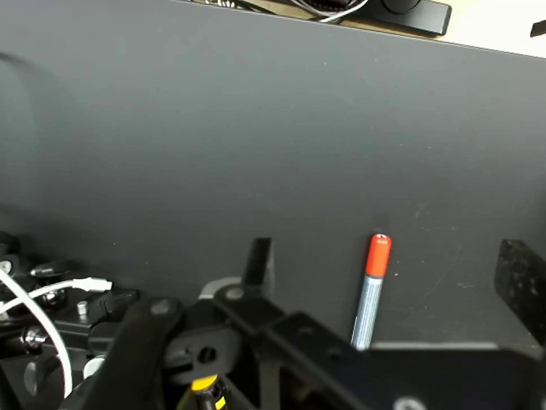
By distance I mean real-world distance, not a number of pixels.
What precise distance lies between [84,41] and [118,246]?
0.179m

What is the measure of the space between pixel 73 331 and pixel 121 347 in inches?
11.61

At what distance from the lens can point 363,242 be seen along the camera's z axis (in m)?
0.391

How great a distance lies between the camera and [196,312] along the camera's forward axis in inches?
4.62

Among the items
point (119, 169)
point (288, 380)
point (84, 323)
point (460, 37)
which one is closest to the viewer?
point (288, 380)

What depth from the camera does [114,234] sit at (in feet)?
1.312

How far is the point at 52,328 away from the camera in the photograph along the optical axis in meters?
0.315

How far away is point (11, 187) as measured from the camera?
393mm

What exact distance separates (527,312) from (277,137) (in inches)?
10.57

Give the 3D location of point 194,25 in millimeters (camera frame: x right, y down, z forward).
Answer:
(-63, -147, 349)

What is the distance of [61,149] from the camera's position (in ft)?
1.254

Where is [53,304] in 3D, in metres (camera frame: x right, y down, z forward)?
(-0.198, 0.090, 0.396)

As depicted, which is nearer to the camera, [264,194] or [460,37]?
[264,194]

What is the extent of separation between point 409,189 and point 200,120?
0.648 ft

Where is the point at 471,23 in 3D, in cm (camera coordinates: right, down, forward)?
(52.8, -48.4, 107.5)

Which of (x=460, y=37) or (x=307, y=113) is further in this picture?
(x=460, y=37)

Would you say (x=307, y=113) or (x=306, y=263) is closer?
(x=307, y=113)

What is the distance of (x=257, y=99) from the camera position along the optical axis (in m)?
0.362

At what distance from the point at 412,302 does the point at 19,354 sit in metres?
0.348

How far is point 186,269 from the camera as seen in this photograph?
405 millimetres

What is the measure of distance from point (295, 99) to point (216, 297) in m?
0.274

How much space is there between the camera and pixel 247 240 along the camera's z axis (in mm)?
395

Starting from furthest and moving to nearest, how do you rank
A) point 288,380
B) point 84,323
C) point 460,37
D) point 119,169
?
point 460,37 → point 119,169 → point 84,323 → point 288,380
